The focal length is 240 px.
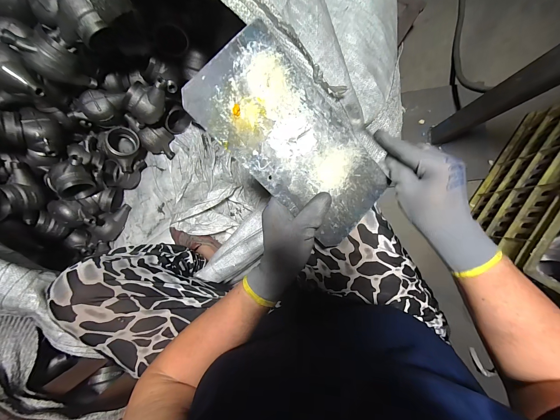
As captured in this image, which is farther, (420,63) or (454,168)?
(420,63)

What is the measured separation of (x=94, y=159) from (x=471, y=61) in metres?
1.204

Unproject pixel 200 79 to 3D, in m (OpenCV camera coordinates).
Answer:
(-0.076, -0.124, 0.230)

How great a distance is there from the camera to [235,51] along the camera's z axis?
0.236m

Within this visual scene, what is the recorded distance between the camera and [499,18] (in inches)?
28.55

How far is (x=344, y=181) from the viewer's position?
287 millimetres

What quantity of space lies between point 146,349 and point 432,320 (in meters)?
0.405

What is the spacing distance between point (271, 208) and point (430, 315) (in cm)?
28.7

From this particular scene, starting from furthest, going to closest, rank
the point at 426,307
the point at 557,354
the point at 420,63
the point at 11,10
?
1. the point at 420,63
2. the point at 11,10
3. the point at 426,307
4. the point at 557,354

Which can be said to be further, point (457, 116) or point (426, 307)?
point (457, 116)

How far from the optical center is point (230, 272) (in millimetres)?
475

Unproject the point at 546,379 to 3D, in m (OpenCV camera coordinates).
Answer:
(0.247, 0.157, 0.225)

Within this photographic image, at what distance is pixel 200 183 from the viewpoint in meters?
0.728

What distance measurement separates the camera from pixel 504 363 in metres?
0.250

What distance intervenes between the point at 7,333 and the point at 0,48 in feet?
1.886

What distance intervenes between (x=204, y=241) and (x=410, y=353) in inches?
23.07

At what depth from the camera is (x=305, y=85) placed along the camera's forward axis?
0.262m

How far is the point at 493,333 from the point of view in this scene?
0.819 ft

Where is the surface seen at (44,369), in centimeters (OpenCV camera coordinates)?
(-50.1, 33.8, 51.5)

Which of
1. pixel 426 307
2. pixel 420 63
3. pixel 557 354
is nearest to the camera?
pixel 557 354

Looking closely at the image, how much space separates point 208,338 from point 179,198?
499 millimetres

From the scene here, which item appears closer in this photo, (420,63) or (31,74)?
(31,74)

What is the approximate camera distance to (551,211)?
46.5 centimetres
